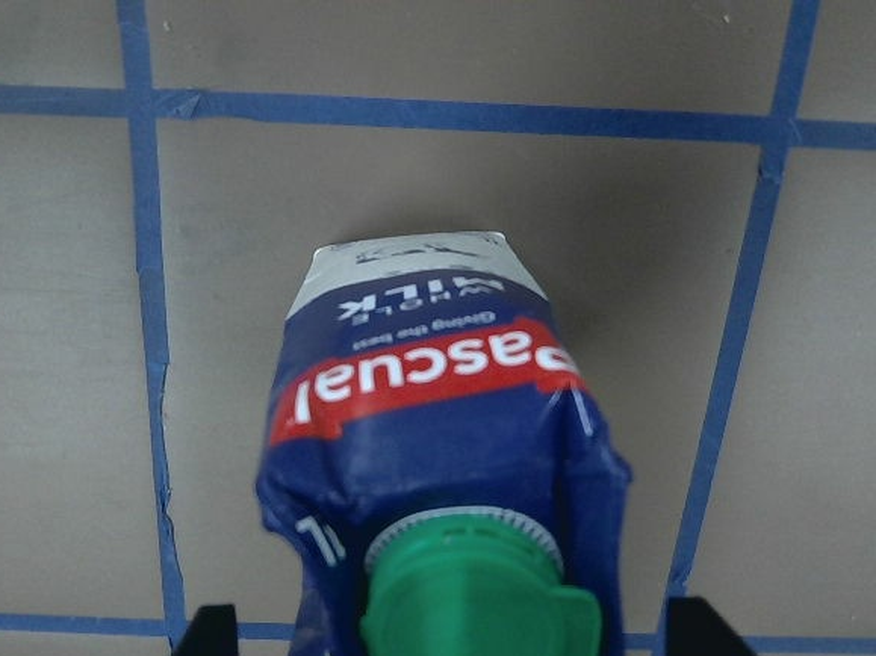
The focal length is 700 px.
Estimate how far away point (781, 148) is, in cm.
26.4
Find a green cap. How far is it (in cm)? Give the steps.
Position in the image: (474, 631)
Edges: (365, 615), (599, 615)
Size in pixels = 599 - 365 = 234 px
Physical size: about 3.5 cm
Distance from the camera = focal length * physical size / size in pixels = 700 * 3.5 / 234 = 10.5 cm
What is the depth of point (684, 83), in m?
0.26
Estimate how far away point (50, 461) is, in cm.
31.0
